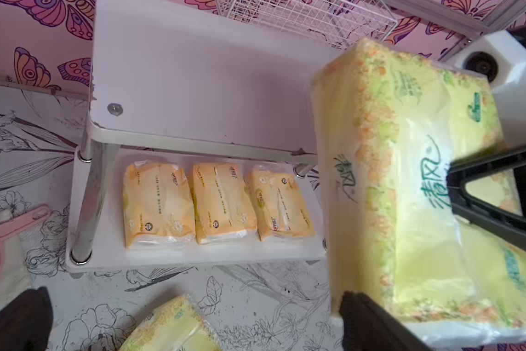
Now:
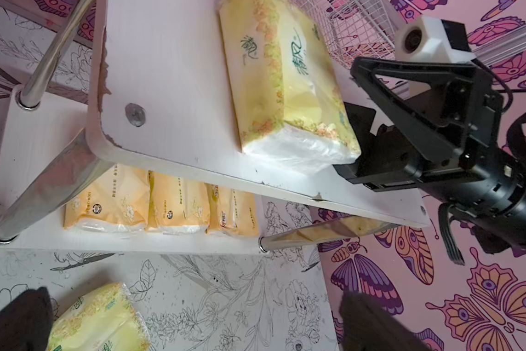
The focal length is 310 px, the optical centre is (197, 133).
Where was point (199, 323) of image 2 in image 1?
[276, 335]
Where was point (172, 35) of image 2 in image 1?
[144, 57]
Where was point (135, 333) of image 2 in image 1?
[206, 340]
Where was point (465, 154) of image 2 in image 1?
moved
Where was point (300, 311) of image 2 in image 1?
hidden
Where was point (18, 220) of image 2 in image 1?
[84, 240]
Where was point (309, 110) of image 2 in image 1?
moved
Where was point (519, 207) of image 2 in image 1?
moved
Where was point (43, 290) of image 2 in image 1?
on the gripper
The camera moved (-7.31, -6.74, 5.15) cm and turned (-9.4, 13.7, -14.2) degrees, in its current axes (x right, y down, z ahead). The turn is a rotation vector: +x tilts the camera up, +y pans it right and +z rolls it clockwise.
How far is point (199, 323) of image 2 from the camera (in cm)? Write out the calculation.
In image 1: (276, 335)
Lens distortion: small, but non-square pixels can throw off triangulation
Depth ≈ 52.5 cm
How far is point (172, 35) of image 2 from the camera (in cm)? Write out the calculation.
In image 1: (144, 57)
Lens distortion: small, but non-square pixels can throw off triangulation
Depth ≈ 20.0 cm
